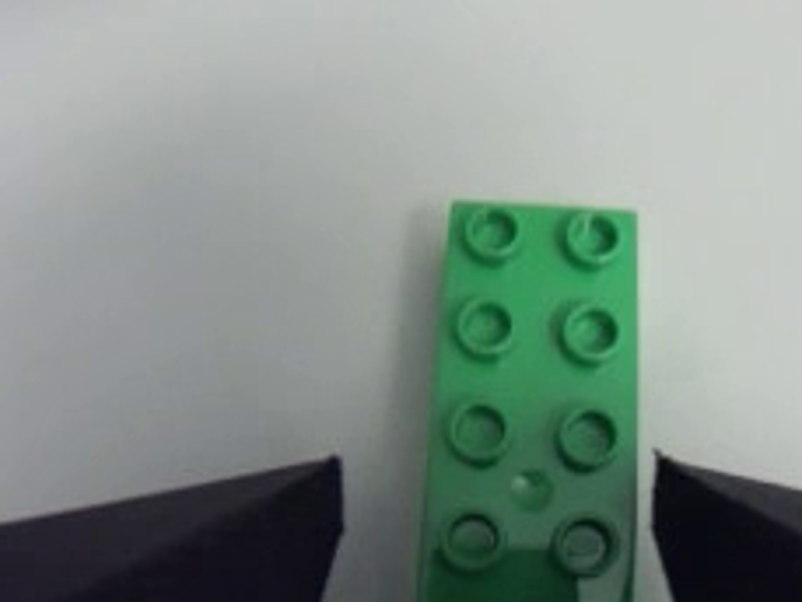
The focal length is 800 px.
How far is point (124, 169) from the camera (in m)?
0.157
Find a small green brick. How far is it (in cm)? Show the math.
Location: (534, 379)
Endpoints: (425, 498), (635, 512)
Apparent size = √((635 - 425)² + (512 - 498)²) = 210 px
Real size ≈ 3.1 cm
Distance = focal length × real size / apparent size = 800 × 3.1 / 210 = 11.8 cm
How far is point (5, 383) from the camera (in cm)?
13.8
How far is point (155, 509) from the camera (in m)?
0.072
